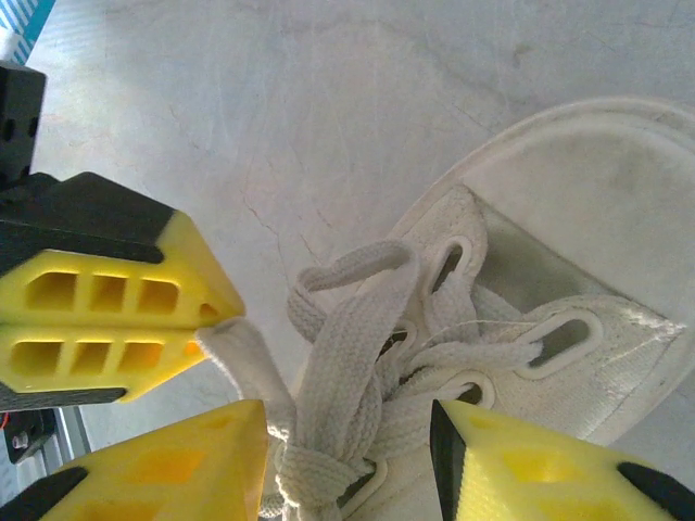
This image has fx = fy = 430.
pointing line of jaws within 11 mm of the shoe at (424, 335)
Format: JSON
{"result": false}
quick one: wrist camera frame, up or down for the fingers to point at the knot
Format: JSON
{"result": "down"}
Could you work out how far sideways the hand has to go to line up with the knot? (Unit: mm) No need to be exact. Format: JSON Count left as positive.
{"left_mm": 9}
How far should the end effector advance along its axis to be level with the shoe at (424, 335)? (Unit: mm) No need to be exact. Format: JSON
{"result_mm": 31}
